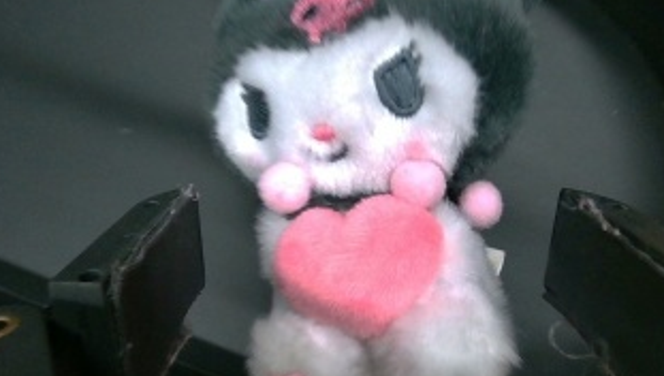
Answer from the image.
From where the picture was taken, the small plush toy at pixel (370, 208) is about 8.5 centimeters away.
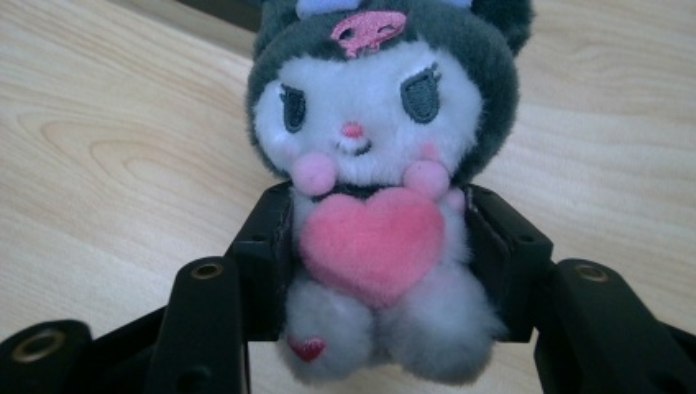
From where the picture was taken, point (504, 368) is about 17.2 centimeters away.
